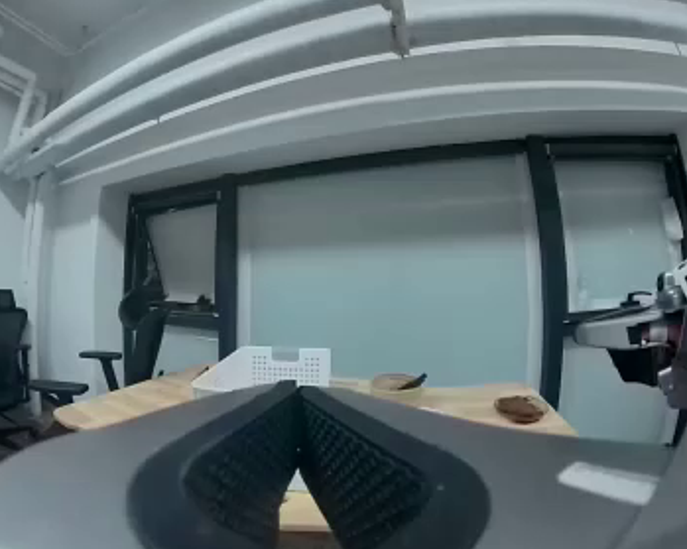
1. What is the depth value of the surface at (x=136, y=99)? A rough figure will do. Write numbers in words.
one hundred eleven centimetres
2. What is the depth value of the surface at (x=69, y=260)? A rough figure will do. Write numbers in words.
one hundred seventy-one centimetres
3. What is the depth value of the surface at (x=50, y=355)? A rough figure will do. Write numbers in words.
one hundred seventy-seven centimetres
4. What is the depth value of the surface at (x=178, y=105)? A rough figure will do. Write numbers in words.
one hundred sixteen centimetres
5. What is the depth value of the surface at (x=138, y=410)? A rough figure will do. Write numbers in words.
seventy-six centimetres
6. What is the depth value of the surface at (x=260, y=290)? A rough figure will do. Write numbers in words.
one hundred seventy-two centimetres
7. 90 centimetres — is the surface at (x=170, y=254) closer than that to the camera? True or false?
false
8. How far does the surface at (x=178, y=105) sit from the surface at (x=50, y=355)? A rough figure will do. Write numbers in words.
two hundred thirty-six centimetres
